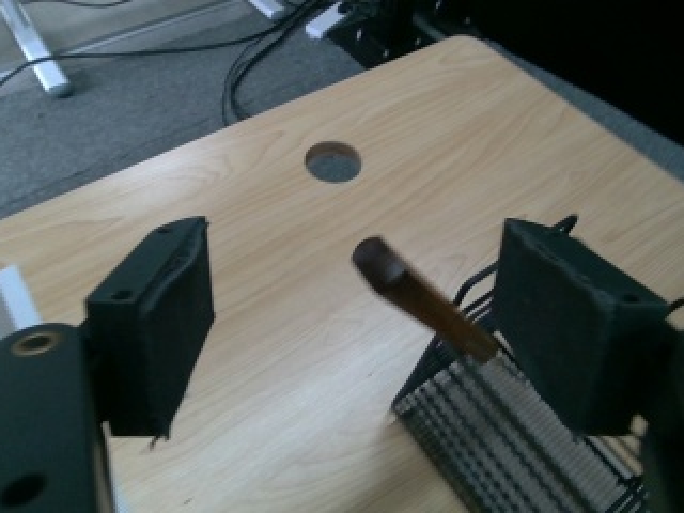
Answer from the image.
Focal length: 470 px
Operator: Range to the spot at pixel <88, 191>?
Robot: around 14.2 inches
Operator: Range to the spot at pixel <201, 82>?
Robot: around 56.0 inches
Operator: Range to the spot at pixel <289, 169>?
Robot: around 15.5 inches
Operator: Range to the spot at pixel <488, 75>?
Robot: around 19.3 inches
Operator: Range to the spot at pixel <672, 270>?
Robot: around 14.5 inches
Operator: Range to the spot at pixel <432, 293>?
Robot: around 5.0 inches
